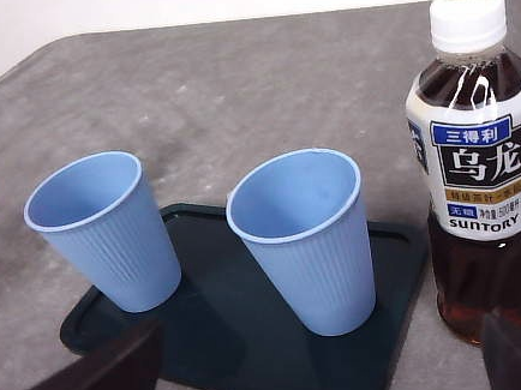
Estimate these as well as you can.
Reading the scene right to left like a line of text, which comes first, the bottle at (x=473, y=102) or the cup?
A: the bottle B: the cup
A
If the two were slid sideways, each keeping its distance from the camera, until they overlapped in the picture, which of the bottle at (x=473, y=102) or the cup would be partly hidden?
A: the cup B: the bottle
A
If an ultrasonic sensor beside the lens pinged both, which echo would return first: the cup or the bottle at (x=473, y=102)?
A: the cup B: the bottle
B
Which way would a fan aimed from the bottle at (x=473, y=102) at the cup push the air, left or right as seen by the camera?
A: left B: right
A
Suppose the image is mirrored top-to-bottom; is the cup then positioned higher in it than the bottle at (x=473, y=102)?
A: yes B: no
A
